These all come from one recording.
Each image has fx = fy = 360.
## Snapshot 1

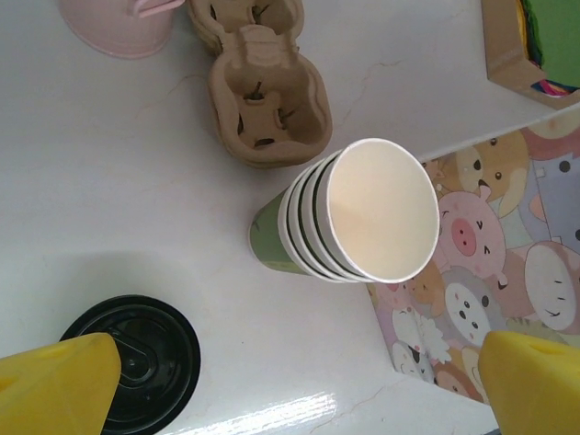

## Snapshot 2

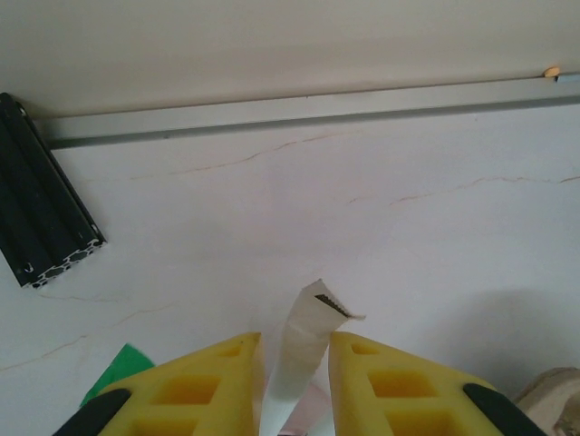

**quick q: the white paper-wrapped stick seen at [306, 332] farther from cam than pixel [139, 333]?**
no

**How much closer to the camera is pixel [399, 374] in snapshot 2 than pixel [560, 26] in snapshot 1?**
49.9 cm

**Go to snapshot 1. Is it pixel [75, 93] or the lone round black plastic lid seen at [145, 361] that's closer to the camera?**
the lone round black plastic lid seen at [145, 361]

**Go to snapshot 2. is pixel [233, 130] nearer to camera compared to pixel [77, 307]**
no

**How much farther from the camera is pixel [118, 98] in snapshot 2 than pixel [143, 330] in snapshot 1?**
5.2 cm

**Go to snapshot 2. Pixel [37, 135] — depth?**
28.9 cm

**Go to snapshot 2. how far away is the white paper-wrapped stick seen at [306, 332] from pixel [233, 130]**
24.4 cm

